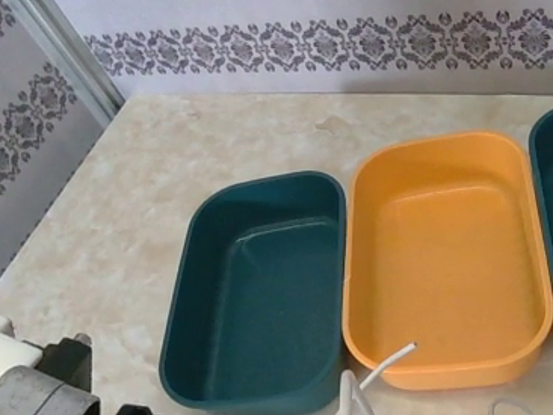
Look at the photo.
The estimated depth of the dark teal tray seen at (253, 292) from the camera is 61 cm.
In this image, the depth of the surface at (256, 408) is roughly 47 cm.
From the viewpoint of this photo, the orange tray seen at (449, 254) is 55 cm away.
The patterned wall seen at (457, 43) lies at roughly 65 cm from the camera.
The surface at (478, 257) appears at a camera distance of 54 cm.
The surface at (142, 6) is at a depth of 80 cm.
The surface at (245, 323) sits 59 cm from the camera.
From the orange tray seen at (449, 254) to the patterned wall seen at (457, 43) it is 24 cm.
